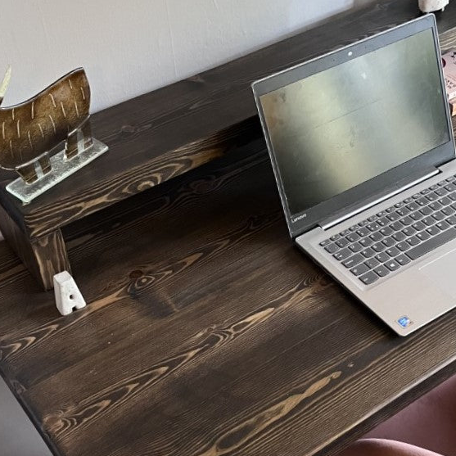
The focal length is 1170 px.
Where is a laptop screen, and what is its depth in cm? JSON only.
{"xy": [355, 116], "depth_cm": 171.1}
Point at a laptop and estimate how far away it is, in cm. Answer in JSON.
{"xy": [390, 179], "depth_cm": 176.1}
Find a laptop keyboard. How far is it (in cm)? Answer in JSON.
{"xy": [413, 228], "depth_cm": 170.3}
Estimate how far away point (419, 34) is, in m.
1.743
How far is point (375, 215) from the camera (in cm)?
172.3
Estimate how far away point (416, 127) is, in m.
1.772
